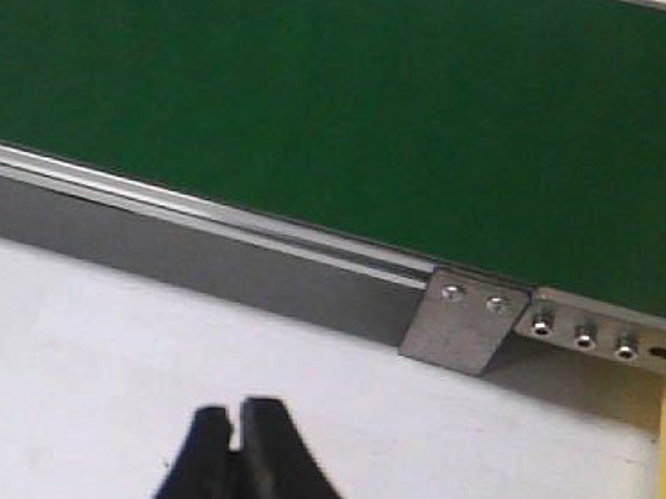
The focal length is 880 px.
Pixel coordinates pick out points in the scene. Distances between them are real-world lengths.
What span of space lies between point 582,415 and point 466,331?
6.6cm

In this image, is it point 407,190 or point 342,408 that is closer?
point 407,190

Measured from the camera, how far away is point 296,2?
363 mm

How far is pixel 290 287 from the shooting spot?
0.347m

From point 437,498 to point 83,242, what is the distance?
0.171 meters

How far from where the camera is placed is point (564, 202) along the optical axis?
0.328 metres

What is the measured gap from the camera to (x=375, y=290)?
332 mm

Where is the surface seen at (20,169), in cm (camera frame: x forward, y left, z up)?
(31.4, 11.5, 3.0)

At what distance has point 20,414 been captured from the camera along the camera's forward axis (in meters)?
0.331

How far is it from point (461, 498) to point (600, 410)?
6.9 centimetres

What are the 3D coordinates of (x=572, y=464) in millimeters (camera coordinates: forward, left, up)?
(351, -90, -81)

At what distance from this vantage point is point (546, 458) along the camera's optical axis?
351mm

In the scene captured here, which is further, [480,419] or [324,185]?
[480,419]

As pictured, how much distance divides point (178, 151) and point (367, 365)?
0.384ft

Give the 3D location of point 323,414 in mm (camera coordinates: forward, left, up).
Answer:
(348, 4, -64)

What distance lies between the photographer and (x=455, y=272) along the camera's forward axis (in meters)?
0.309

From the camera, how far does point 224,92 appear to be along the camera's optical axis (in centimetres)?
33.5

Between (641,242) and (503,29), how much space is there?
10.6cm

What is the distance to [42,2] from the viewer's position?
346 mm

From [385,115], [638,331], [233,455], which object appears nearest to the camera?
[233,455]

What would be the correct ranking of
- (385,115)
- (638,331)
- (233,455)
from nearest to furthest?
(233,455) < (638,331) < (385,115)

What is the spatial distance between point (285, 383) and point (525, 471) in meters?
0.096

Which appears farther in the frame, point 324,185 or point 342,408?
point 342,408
